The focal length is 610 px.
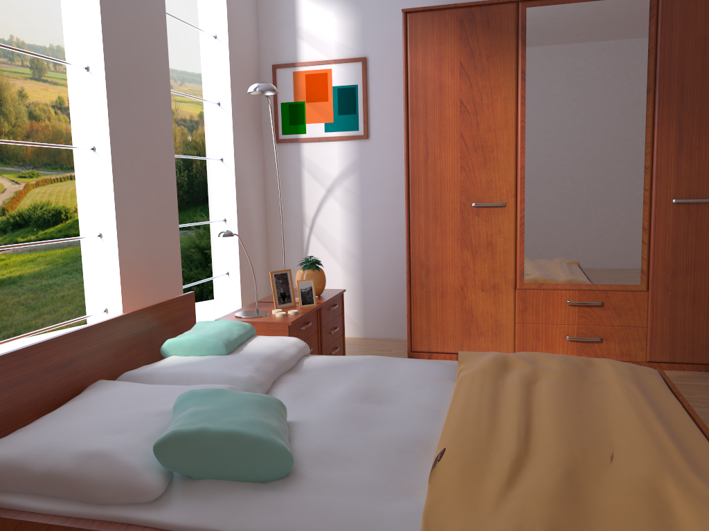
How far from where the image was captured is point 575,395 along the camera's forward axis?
1972mm

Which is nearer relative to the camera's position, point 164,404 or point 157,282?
point 164,404

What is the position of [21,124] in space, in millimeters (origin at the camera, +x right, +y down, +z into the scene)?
(-2443, -1037, 4499)

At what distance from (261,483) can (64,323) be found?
4.60ft

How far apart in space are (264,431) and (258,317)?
1356 millimetres

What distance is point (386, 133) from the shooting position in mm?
3974

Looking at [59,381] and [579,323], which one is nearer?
[59,381]

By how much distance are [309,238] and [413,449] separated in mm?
2665

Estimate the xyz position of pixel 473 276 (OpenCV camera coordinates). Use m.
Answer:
(0.67, 0.06, 3.49)

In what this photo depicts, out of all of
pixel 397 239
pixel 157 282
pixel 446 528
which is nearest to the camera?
pixel 446 528

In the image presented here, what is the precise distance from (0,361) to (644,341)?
119 inches

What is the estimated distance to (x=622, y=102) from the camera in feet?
10.4

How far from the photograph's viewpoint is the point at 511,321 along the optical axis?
136 inches

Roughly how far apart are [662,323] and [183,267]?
4097 mm

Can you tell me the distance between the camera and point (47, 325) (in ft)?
15.6

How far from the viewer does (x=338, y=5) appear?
3948mm

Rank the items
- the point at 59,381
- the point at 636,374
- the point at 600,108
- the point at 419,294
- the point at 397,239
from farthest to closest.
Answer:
the point at 397,239 > the point at 419,294 > the point at 600,108 > the point at 636,374 > the point at 59,381

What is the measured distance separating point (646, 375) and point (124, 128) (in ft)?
7.72

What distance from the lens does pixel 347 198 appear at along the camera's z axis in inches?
161

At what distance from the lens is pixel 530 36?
10.7ft

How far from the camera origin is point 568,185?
3.29 metres

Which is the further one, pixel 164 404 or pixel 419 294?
pixel 419 294

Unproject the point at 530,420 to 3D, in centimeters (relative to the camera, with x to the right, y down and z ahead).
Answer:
(51, 45, 177)
